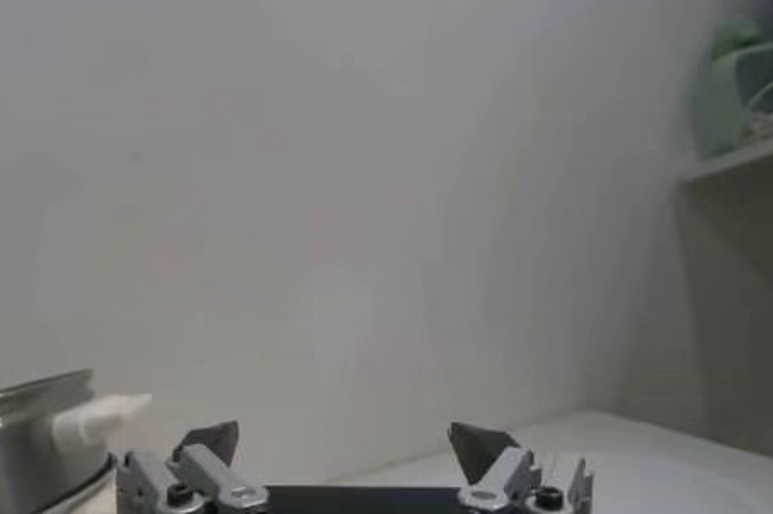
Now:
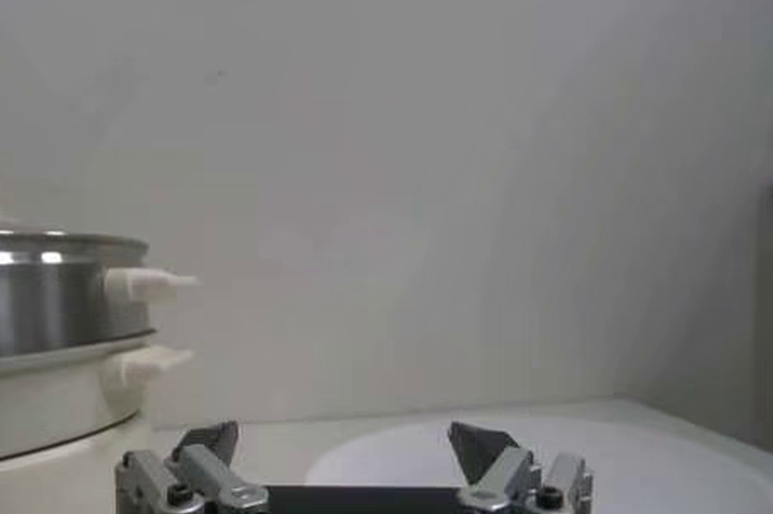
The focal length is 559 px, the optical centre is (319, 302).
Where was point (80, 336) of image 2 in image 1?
[39, 500]
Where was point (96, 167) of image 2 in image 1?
[19, 271]
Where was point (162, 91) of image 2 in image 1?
[78, 181]
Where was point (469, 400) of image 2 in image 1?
[443, 439]
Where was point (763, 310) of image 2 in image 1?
[697, 300]
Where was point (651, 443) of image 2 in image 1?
[632, 469]
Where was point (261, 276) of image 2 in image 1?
[213, 354]
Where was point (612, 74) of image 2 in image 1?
[519, 100]
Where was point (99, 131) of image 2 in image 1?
[17, 233]
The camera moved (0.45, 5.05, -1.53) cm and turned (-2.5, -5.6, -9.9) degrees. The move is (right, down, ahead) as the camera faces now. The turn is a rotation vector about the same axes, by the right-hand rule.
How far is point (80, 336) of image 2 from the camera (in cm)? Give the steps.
Match in image 1: (39, 500)
Lens distortion: small
Corrected for the turn = (39, 500) rotated by (2.5, 5.6, 9.9) degrees = (81, 422)
Parallax in y = 422 - 336 = 86 px
Pixels from centre = 422 - 302 = 120 px
Depth = (focal length * move down - pixels from centre * move ahead) / parallax = (559 * 5.05 - 120 * (-1.53)) / 86 = (2822.95 - (-183.6)) / 86 = 3006.55 / 86 = 35.0 cm
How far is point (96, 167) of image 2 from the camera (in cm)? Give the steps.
Match in image 1: (19, 271)
Lens distortion: small
Corrected for the turn = (19, 271) rotated by (2.5, 5.6, 9.9) degrees = (96, 204)
Parallax in y = 204 - 167 = 37 px
Pixels from centre = 204 - 302 = -98 px
Depth = (focal length * move down - pixels from centre * move ahead) / parallax = (559 * 5.05 - (-98) * (-1.53)) / 37 = (2822.95 - 149.94) / 37 = 2673.01 / 37 = 72.2 cm
